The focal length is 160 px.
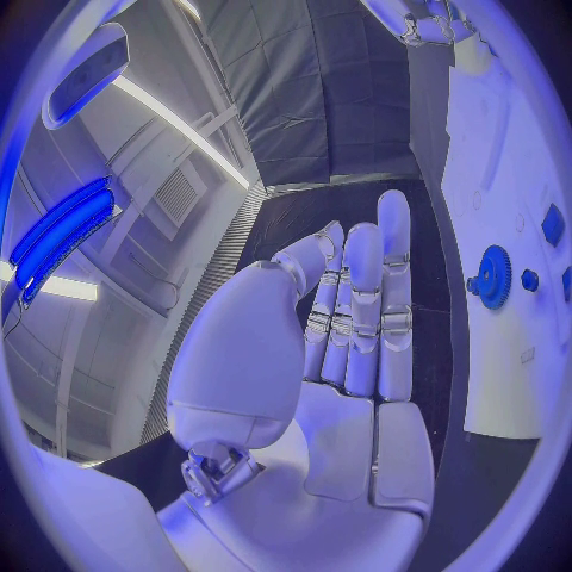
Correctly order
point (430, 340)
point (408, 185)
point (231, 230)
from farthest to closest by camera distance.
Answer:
point (231, 230) > point (408, 185) > point (430, 340)

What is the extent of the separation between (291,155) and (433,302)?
1.349 metres

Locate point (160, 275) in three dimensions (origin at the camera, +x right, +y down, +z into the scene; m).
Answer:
(-1.413, -0.099, 1.452)

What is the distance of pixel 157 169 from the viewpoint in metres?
1.324

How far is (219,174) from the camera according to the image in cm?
200.2

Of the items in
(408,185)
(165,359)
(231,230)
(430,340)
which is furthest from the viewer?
(231,230)

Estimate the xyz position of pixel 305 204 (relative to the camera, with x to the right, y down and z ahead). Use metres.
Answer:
(0.136, -0.544, 1.262)

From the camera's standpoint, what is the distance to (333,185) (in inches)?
48.56

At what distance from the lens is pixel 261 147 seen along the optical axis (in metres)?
1.292

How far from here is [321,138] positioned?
3.384ft

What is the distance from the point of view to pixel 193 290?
146.7 cm

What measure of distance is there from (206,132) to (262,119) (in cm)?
157.7

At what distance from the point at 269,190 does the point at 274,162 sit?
325 mm

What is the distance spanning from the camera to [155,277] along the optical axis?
141.7cm

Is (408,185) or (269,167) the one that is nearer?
(408,185)

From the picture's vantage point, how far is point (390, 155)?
89.9cm

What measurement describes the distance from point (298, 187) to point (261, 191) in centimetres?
52.3

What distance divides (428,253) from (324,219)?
2.241 feet

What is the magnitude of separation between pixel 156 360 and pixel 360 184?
218.3 centimetres

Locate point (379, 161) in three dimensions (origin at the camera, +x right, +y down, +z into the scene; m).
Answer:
(0.680, -0.757, 0.970)

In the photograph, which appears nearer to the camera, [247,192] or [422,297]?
[422,297]

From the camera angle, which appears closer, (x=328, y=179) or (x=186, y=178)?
(x=328, y=179)

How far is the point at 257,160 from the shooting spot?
4.527 ft
